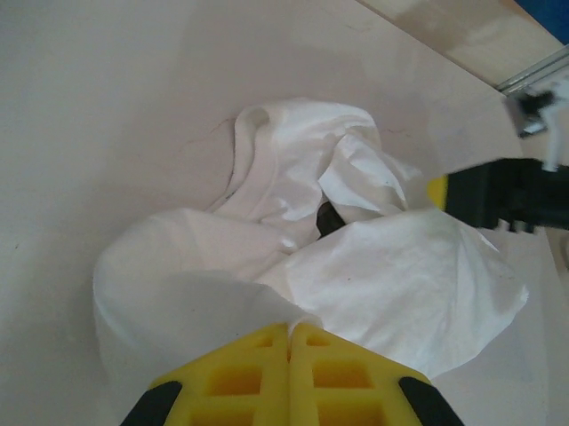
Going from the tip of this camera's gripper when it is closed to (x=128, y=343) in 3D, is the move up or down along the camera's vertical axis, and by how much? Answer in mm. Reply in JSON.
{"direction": "down", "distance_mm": 36}

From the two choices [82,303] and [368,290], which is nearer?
[82,303]

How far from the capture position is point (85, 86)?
27.4 centimetres

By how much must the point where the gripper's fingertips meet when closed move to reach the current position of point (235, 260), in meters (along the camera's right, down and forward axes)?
(-0.041, 0.003, 0.181)

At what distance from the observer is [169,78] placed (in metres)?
0.317

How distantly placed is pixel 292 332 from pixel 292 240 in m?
0.228

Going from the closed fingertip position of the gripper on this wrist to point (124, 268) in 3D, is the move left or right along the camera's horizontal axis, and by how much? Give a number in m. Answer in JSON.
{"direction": "left", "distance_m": 0.098}

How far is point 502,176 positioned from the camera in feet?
0.985

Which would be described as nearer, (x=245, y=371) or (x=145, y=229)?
(x=245, y=371)

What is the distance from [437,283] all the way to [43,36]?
413mm

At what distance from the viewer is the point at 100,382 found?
0.223 m

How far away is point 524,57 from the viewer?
731 millimetres

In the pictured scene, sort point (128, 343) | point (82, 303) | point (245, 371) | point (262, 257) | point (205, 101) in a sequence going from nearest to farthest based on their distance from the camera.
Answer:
point (245, 371) → point (128, 343) → point (82, 303) → point (262, 257) → point (205, 101)

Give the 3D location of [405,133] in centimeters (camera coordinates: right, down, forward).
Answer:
(17.7, -11.6, 51.2)

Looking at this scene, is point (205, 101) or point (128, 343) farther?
point (205, 101)

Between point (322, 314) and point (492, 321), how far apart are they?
21.3 cm

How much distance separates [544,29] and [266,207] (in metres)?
0.714

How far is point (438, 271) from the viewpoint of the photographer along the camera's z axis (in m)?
0.364

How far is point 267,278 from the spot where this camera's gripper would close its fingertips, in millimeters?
188

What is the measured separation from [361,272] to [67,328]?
23.6 centimetres

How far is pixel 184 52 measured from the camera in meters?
0.335

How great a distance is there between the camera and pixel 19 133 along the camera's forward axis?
0.784 feet

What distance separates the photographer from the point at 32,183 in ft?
0.770

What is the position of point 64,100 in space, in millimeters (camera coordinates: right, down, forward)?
(-167, -85, 262)

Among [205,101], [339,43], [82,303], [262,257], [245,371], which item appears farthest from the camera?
[339,43]

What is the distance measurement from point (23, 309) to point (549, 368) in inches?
27.26

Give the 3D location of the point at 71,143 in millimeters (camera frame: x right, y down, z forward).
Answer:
(-158, -51, 256)
